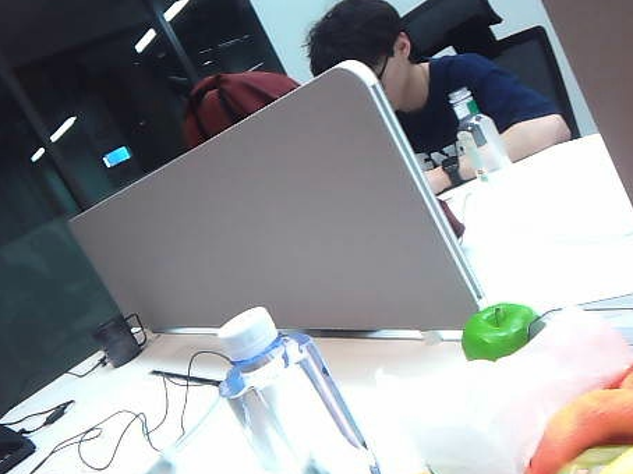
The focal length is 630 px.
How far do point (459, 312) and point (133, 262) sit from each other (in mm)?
895

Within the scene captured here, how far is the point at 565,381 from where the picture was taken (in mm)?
412

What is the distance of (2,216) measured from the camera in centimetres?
343.0

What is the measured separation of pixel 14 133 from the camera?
3500mm

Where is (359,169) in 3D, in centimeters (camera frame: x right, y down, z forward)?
(4.6, -7.4, 69.3)

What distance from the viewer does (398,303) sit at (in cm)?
77.4

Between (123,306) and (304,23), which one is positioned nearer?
(123,306)

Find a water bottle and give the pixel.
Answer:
(294, 424)

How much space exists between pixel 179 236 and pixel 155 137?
289.3 centimetres

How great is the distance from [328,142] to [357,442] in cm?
40.5

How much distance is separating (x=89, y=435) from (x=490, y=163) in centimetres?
92.3

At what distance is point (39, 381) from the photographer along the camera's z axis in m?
3.423

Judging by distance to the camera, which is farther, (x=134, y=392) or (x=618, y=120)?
(x=134, y=392)

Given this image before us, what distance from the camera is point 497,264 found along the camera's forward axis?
904mm

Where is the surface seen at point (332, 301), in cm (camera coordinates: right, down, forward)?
(2.2, 9.0, 87.9)

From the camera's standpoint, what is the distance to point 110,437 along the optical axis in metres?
1.028

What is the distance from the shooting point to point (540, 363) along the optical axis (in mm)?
415

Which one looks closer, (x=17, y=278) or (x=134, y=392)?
(x=134, y=392)
